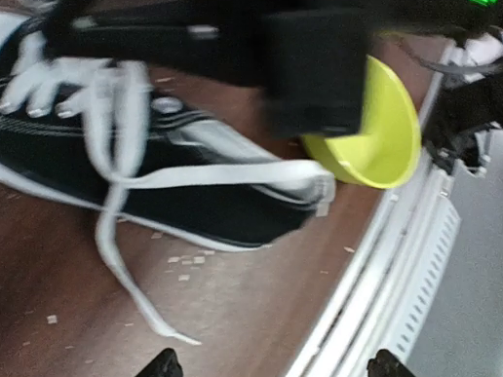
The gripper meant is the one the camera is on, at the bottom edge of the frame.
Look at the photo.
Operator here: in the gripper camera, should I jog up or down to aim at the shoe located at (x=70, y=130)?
up
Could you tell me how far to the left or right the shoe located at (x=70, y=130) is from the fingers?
103 millimeters to the left
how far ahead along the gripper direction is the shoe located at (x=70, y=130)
79 millimeters
